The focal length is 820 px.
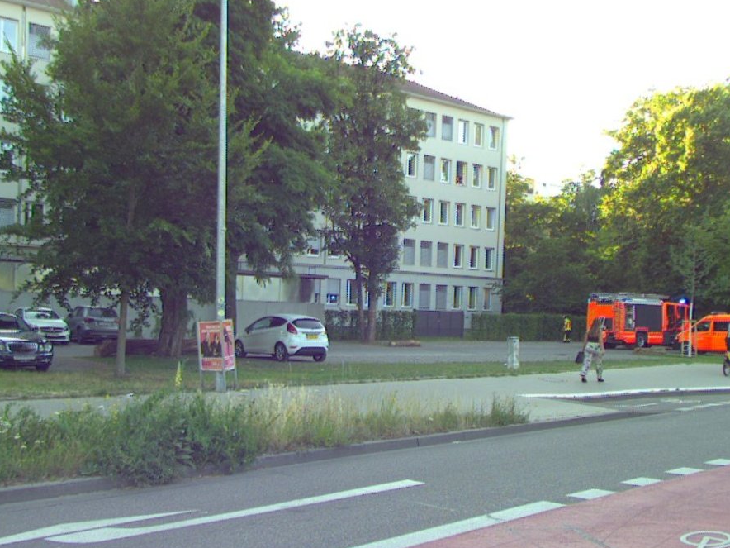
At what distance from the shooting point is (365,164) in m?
42.8

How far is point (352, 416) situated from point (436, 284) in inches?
2161

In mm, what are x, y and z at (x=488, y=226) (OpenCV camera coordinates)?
(9866, -3670, 68906)

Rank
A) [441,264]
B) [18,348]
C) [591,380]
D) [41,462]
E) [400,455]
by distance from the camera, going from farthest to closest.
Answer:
[441,264], [591,380], [18,348], [400,455], [41,462]

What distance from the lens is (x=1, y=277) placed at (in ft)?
115

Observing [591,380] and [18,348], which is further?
[591,380]

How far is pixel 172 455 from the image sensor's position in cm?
805

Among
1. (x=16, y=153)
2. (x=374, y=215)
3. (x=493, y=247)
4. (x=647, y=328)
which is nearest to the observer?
(x=16, y=153)

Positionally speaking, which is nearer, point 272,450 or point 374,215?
point 272,450

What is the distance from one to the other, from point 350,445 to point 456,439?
77.3 inches

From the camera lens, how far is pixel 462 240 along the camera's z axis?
220 ft

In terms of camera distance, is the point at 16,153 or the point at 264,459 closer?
the point at 264,459

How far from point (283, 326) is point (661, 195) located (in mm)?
44670

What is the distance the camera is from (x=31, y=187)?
1610cm

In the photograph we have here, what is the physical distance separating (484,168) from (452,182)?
3933mm

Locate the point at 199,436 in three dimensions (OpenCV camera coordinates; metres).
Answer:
(-1.74, 1.63, 8.39)

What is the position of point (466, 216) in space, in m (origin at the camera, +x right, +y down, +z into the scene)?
(8.01, -4.39, 67.44)

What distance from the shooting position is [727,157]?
59.7m

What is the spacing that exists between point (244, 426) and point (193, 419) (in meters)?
0.63

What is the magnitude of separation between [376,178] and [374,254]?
162 inches

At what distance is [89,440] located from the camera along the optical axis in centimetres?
800

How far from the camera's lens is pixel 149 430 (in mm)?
7794

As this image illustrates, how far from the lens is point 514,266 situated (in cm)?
7877
